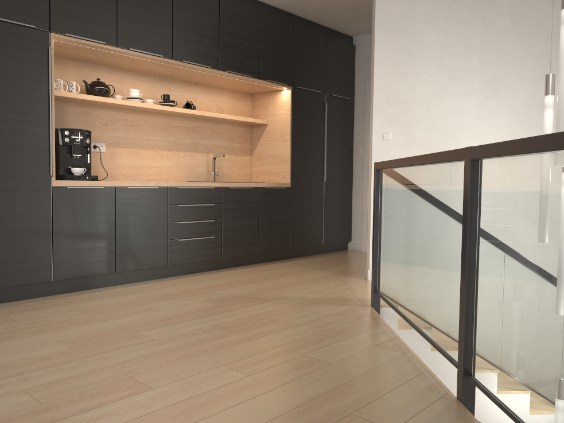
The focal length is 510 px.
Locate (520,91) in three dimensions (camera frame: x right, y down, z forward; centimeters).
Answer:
(210, -106, 448)

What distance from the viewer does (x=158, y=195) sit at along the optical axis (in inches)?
171

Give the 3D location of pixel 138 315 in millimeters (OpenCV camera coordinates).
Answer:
(-908, 661, 3220)

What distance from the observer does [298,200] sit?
5.71 m

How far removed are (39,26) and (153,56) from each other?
36.5 inches

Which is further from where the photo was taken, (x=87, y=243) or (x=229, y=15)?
(x=229, y=15)

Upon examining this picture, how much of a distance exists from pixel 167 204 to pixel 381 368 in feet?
8.66

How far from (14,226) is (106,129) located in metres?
1.41

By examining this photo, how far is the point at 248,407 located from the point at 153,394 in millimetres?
404

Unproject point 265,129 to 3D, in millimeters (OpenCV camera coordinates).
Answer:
(-183, -929, 5802)

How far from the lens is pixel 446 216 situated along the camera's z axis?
2240mm

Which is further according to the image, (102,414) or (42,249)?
(42,249)

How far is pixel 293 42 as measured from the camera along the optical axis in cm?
552

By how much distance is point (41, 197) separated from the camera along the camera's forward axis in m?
3.61

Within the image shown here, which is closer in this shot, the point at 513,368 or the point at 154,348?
the point at 513,368

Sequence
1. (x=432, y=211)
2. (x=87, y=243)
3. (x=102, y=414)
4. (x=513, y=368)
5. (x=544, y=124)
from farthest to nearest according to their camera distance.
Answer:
1. (x=87, y=243)
2. (x=544, y=124)
3. (x=432, y=211)
4. (x=102, y=414)
5. (x=513, y=368)

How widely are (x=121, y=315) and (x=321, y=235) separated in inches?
127

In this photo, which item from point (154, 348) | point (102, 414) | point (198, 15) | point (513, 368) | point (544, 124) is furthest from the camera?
point (198, 15)

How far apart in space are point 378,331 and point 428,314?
55 centimetres

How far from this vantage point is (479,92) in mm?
4465

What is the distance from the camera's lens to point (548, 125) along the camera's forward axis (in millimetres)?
3349

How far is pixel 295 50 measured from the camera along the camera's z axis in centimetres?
555

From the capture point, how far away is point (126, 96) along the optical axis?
473 cm
